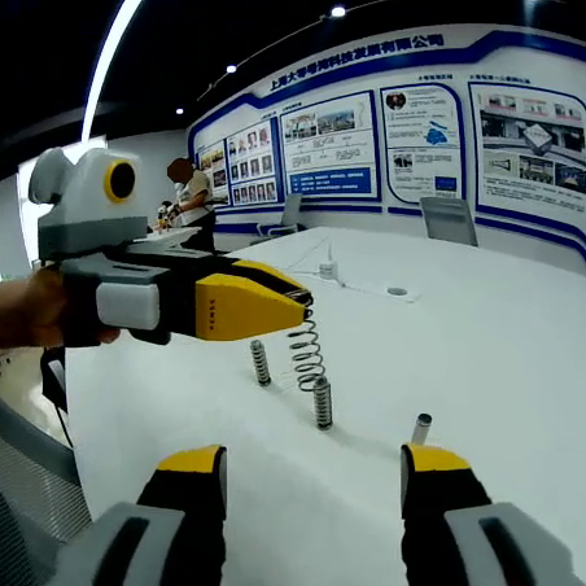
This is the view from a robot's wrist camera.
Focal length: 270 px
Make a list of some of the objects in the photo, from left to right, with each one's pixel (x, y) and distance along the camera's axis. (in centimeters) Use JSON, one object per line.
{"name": "small metal cylinder", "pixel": [263, 377], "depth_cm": 31.3}
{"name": "gray mesh chair", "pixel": [288, 224], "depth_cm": 275.2}
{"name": "small metal cylinder", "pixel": [322, 386], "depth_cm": 23.0}
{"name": "small metal cylinder", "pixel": [420, 432], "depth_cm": 18.1}
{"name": "gray mesh chair", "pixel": [450, 219], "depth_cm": 133.2}

